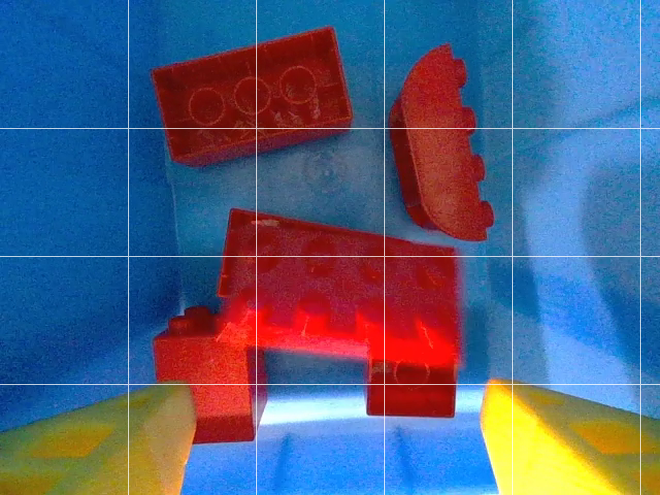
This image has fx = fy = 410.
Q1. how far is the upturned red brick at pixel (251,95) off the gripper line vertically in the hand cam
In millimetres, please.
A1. up: 59

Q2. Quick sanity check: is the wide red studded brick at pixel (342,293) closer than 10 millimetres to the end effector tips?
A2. no

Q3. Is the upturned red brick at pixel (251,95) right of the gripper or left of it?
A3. left

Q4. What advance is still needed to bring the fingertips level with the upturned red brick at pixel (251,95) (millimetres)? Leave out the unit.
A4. 80

